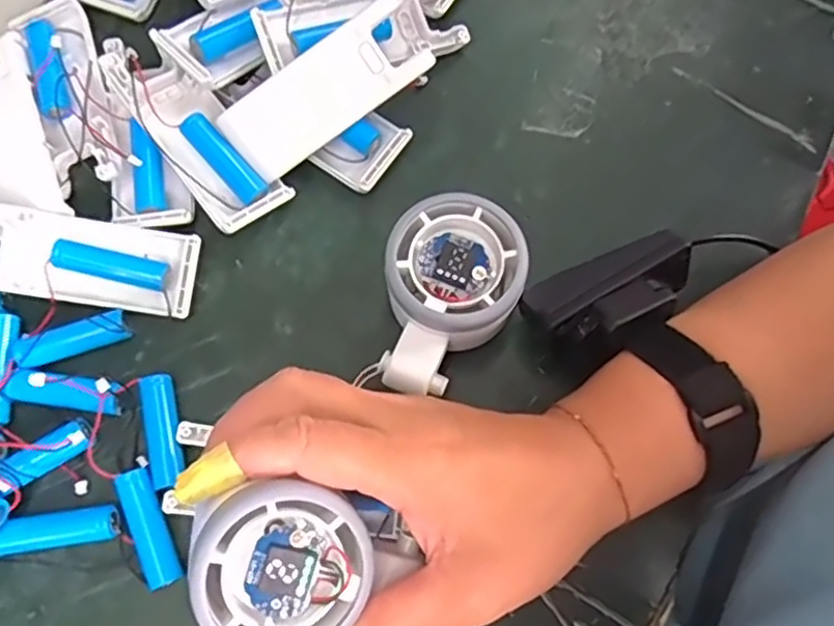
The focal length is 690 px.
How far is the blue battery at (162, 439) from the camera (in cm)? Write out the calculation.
Opposite edges: (154, 374), (170, 488)
Actual span ≈ 5.1 cm
Span in pixels = √((170 − 154)² + (488 − 374)²) = 115 px
Depth = focal length × actual span / span in pixels = 690 × 5.1 / 115 = 30.6 cm
